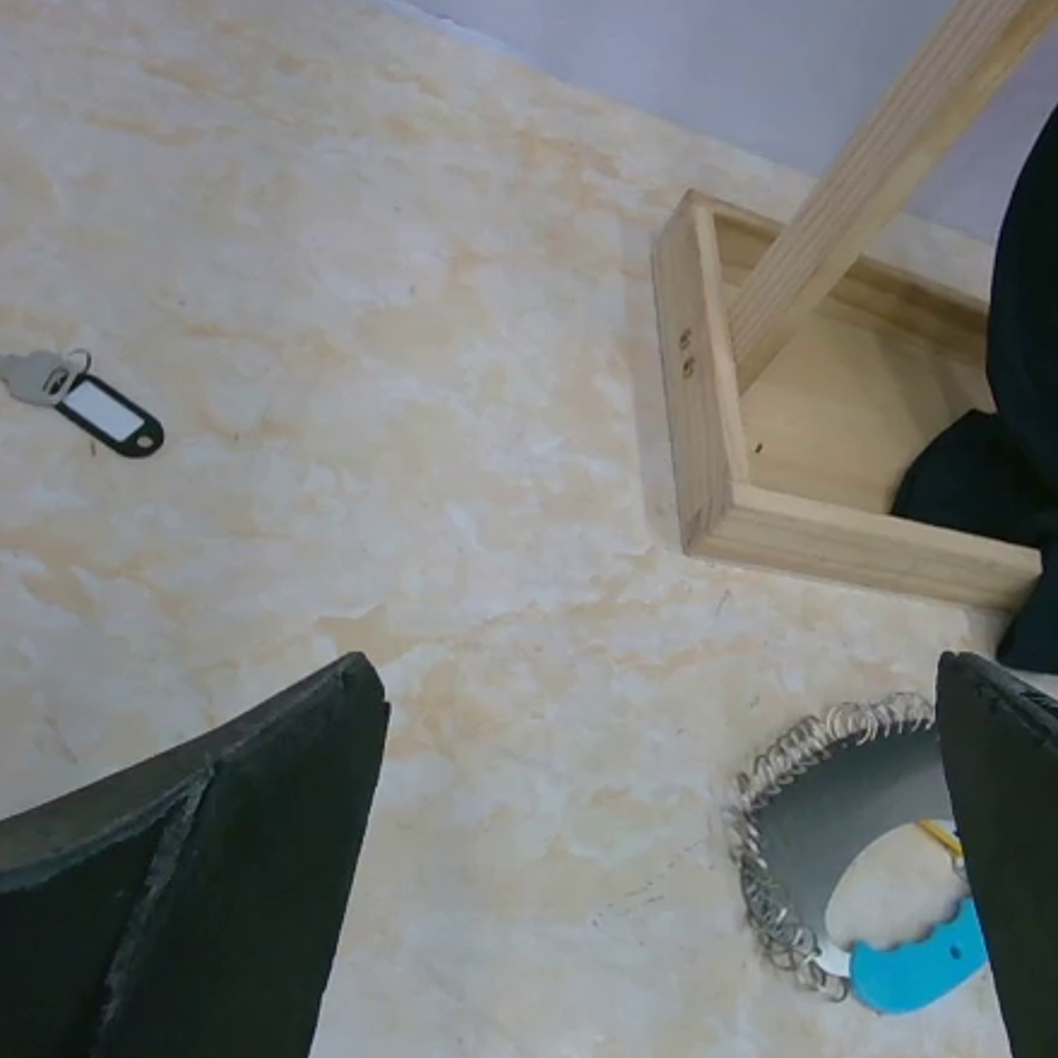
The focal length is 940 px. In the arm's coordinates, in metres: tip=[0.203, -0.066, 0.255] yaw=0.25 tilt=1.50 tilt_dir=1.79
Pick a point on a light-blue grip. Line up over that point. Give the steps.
Light-blue grip: at (902, 977)
Where the gripper would land: (367, 975)
Offset right in the picture ≈ 0.234 m
Offset up in the picture ≈ 0.021 m
Picture right, in the arm's axes = (cos(yaw), sin(yaw)) = (cos(0.25), sin(0.25)) = (0.969, 0.247)
Picture up, in the arm's axes = (-sin(yaw), cos(yaw)) = (-0.247, 0.969)
Move = offset right × picture right + offset up × picture up = 0.234 × (0.969, 0.247) + 0.021 × (-0.247, 0.969) = (0.222, 0.078) m
Target = tip + move = (0.203, -0.066) + (0.222, 0.078) = (0.425, 0.012) m
Length of the move = √(0.222² + 0.078²) = 0.235 m
Lined up before moving (within 0.02 m)? 0.235 ≥ 0.02, so no
